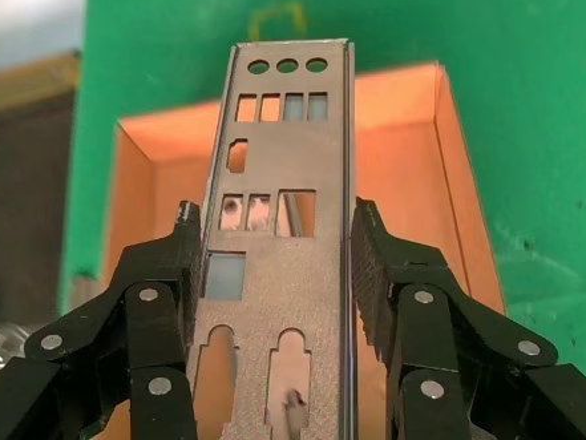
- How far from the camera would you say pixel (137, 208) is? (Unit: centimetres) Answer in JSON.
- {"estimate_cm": 32.7}
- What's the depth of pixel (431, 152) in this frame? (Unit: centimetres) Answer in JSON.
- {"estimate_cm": 32.0}
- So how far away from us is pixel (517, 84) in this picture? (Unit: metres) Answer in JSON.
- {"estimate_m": 0.326}
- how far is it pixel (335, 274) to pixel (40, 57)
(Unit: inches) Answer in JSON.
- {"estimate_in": 20.8}
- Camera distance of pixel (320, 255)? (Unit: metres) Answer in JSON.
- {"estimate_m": 0.167}
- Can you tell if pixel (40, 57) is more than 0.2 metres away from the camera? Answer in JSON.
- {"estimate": true}
